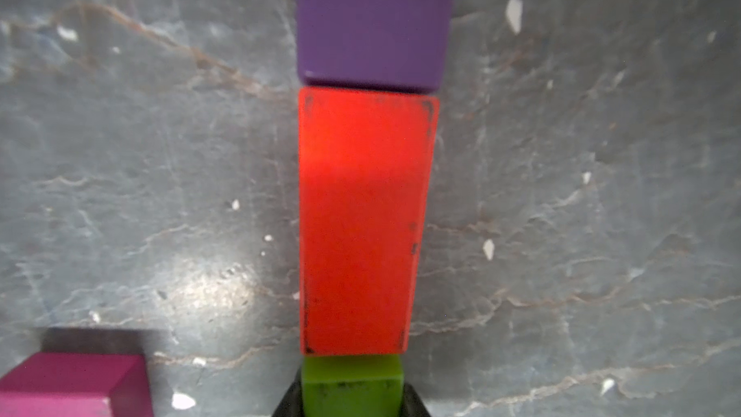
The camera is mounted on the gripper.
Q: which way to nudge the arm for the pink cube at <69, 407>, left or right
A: left
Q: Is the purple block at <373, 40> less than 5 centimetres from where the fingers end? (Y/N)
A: N
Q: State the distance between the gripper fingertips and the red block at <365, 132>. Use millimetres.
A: 81 millimetres
